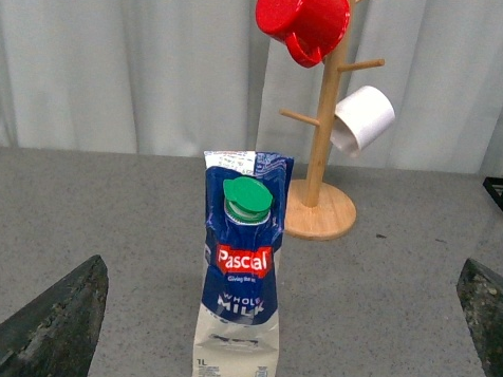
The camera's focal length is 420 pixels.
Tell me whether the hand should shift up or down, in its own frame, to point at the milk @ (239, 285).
down

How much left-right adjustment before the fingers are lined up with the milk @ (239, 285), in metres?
left 0.011 metres

